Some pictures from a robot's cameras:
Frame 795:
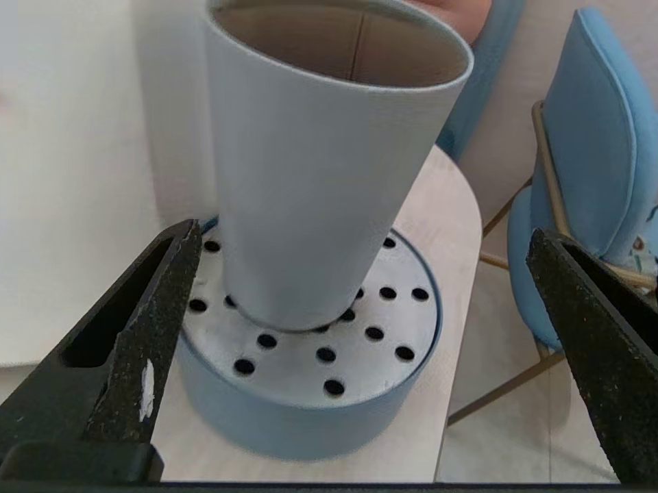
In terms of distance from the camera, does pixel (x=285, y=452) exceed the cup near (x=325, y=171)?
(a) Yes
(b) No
(a)
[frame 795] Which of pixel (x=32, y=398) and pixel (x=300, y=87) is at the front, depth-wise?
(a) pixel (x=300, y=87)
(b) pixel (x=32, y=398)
(b)
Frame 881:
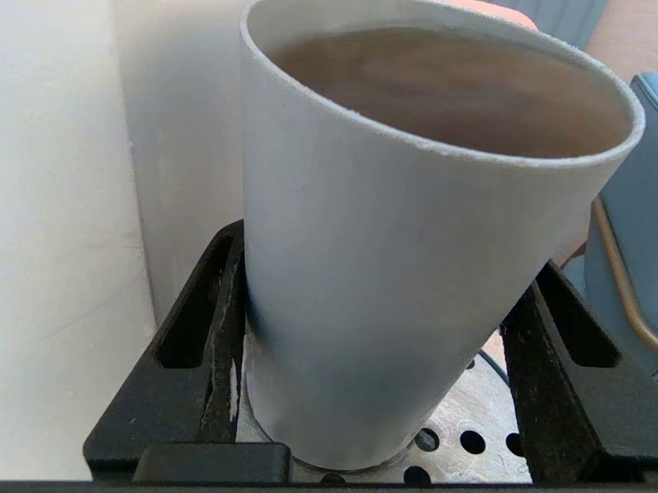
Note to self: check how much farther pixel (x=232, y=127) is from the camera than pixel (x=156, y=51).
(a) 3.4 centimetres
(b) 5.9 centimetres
(a)
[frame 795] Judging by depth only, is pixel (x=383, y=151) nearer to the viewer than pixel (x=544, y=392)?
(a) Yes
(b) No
(a)
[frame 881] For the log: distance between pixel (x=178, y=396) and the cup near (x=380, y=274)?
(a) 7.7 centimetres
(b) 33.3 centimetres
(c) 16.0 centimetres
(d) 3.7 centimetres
(d)
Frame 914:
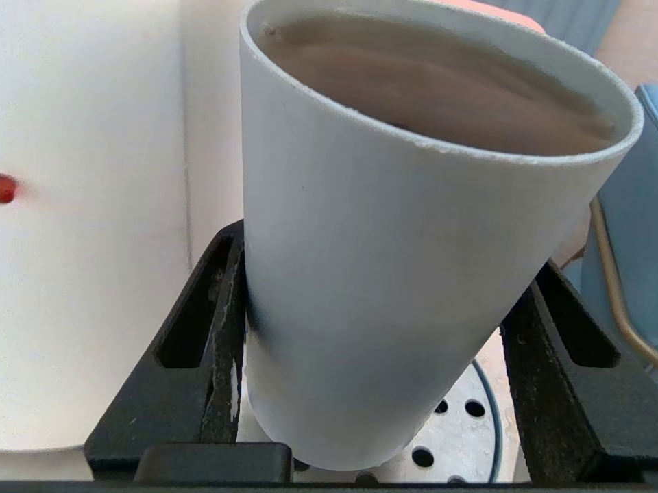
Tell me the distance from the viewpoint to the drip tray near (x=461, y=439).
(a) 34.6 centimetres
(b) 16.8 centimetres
(b)
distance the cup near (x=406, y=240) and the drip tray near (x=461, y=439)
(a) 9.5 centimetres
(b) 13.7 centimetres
(b)
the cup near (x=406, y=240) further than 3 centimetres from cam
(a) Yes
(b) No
(a)
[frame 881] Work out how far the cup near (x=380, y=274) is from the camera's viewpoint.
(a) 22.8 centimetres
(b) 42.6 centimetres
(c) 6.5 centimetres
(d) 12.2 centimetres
(c)
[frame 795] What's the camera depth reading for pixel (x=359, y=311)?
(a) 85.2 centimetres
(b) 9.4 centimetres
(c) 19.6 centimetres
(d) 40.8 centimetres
(c)
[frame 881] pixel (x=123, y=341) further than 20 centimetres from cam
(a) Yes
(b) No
(b)
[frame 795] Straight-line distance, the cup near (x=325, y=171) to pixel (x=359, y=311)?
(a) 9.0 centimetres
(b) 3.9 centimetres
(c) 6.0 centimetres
(a)
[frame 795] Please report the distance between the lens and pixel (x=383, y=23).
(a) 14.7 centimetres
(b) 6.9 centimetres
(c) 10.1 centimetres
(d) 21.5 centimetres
(a)
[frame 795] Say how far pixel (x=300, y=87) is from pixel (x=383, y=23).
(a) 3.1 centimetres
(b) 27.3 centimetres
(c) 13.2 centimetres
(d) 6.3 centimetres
(d)
